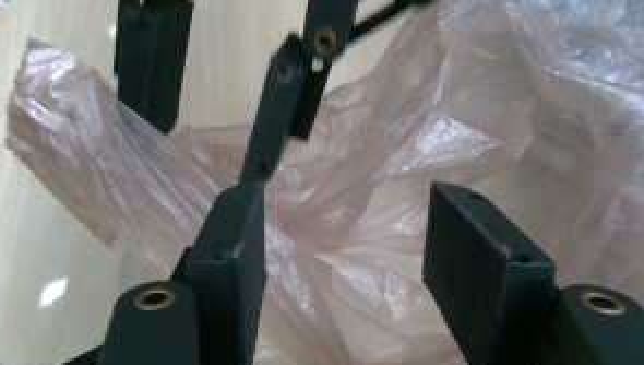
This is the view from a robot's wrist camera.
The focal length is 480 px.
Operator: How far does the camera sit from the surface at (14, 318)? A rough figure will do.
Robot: I'd say 0.22 m.
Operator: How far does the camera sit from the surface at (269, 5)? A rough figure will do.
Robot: I'd say 0.32 m.
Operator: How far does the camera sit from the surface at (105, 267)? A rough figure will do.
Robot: I'd say 0.24 m.
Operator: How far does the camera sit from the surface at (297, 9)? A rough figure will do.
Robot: I'd say 0.33 m.
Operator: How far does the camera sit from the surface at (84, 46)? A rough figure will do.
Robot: I'd say 0.29 m.
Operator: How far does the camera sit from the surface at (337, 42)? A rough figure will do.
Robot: I'd say 0.11 m.
